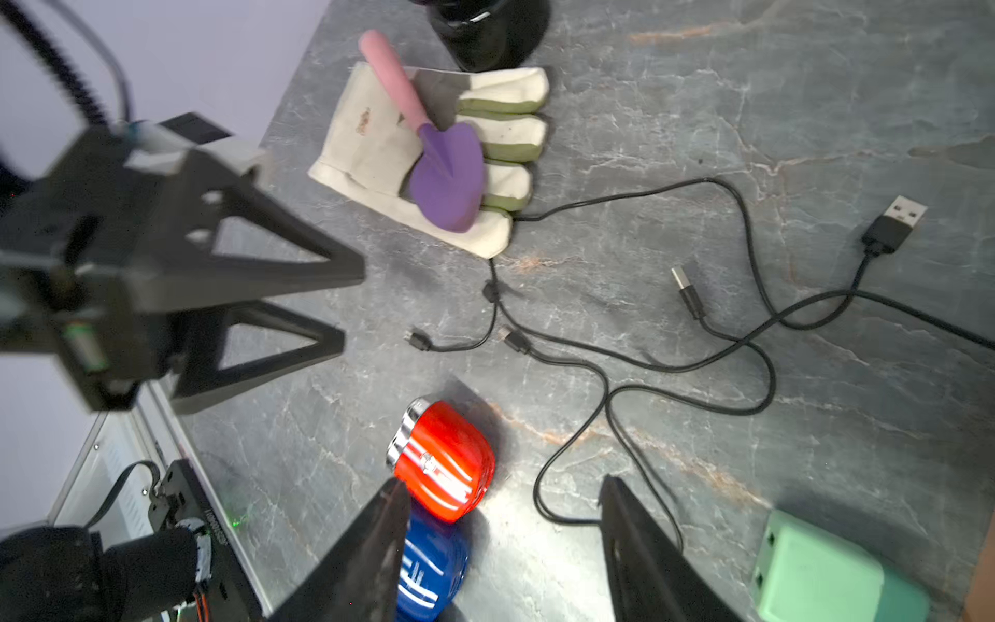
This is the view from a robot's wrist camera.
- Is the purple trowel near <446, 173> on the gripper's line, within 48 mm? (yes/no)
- No.
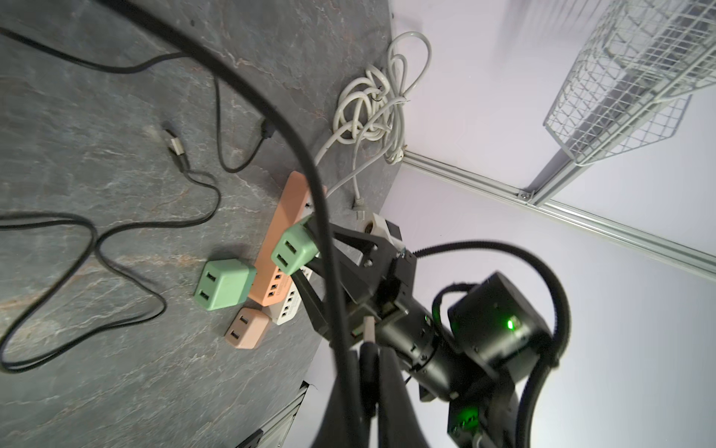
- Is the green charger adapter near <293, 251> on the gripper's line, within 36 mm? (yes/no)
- No.
